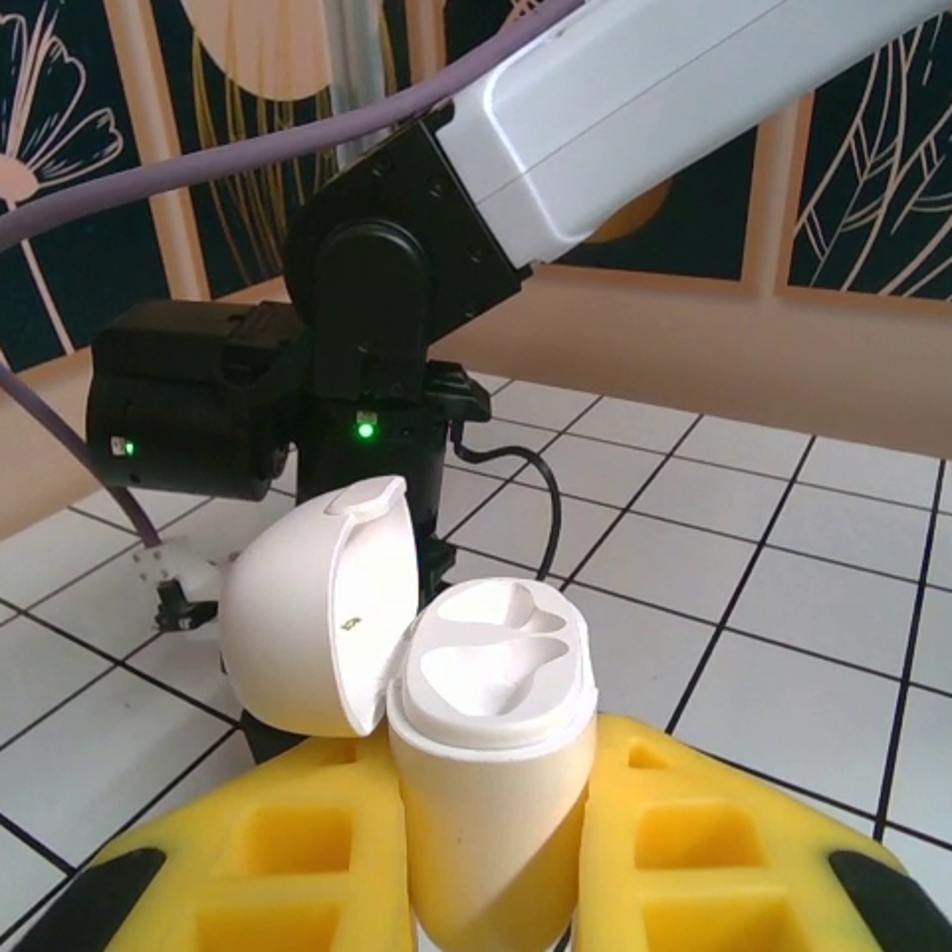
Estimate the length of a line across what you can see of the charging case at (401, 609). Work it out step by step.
Physical size ≈ 3.9 cm
Opposite edges: (223, 594), (585, 626)
Size in the image = √((585 - 223)² + (626 - 594)²) = 363 px
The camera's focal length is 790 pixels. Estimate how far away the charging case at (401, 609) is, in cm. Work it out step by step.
Distance = focal length × physical size / size in the image = 790 × 3.9 / 363 = 8.5 cm
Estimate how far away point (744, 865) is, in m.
0.070
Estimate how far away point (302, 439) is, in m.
0.291
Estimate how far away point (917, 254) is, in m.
0.646
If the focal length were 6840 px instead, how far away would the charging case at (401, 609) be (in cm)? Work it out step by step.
Distance = focal length × physical size / size in the image = 6840 × 3.9 / 363 = 73.5 cm
